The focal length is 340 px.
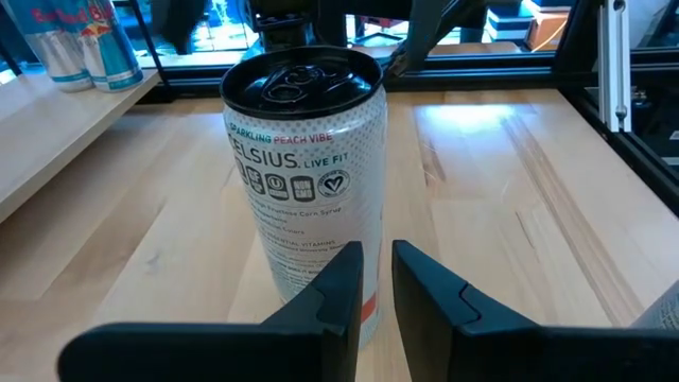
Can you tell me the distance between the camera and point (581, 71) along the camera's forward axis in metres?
0.41

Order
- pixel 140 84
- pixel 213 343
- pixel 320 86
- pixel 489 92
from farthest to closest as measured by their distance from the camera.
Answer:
pixel 489 92 > pixel 140 84 > pixel 320 86 > pixel 213 343

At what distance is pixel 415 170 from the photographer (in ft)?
1.06

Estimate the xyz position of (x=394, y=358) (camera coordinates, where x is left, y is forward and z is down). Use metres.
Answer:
(-0.029, 0.194, 0.093)

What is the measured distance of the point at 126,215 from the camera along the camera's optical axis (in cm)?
29.7

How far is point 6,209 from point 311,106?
0.29 metres

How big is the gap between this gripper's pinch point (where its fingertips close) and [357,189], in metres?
0.02

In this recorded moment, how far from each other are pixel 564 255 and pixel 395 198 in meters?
0.13

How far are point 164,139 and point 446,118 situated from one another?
1.055 ft

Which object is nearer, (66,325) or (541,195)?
(66,325)

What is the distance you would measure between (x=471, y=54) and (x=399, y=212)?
1.044 ft

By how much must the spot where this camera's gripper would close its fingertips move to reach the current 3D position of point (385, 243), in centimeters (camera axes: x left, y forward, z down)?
(-2.2, 14.8, 1.8)

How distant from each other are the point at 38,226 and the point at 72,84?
0.622 feet

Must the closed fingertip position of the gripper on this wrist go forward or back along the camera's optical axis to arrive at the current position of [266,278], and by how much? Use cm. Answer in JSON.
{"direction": "forward", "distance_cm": 13.0}

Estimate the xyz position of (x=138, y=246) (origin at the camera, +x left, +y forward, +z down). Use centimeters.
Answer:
(16.1, 26.9, 4.1)

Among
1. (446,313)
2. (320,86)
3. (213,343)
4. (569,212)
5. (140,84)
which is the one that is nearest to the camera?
(213,343)

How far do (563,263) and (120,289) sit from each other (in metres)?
0.31

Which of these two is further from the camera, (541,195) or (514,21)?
(514,21)

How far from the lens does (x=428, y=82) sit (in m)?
0.44

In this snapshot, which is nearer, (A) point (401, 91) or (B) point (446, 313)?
(B) point (446, 313)

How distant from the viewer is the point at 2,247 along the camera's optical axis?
10.90 inches

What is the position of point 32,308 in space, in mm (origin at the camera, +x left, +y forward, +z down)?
(212, 232, 78)

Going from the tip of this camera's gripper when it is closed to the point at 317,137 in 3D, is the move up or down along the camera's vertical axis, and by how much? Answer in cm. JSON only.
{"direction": "up", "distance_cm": 3.6}

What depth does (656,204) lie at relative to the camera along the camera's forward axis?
272 mm

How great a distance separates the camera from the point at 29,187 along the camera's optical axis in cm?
27.0

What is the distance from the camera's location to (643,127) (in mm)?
435

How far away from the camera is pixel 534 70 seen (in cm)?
43.3
